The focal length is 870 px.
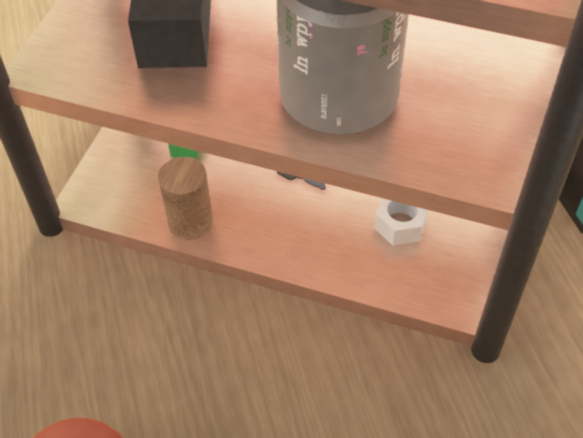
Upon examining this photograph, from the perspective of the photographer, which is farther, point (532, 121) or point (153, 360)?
point (153, 360)

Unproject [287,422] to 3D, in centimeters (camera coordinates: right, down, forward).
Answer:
(-0.3, 14.8, 63.2)

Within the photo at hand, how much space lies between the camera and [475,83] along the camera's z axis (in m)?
0.597

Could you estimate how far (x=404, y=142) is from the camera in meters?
0.566

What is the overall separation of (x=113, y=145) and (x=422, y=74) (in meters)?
0.303

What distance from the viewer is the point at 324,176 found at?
563 millimetres

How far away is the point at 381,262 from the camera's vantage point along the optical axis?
69.3 centimetres

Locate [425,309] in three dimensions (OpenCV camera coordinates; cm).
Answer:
(10.3, 7.0, 66.6)

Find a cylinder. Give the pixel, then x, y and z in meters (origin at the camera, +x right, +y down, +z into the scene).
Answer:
(186, 197), at (-0.081, -0.016, 0.664)

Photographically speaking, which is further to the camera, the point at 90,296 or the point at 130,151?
the point at 130,151

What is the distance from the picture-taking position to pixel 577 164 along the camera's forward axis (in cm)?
70.3

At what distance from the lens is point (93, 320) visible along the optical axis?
0.685 metres

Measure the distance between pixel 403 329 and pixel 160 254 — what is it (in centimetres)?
20.7

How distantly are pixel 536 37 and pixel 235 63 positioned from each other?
0.248 metres

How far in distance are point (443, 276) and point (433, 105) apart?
159 mm

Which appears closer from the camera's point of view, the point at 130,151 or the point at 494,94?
the point at 494,94

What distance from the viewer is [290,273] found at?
0.688 metres

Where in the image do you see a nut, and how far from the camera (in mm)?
[400,228], 687 mm

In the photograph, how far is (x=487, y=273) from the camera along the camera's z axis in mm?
685
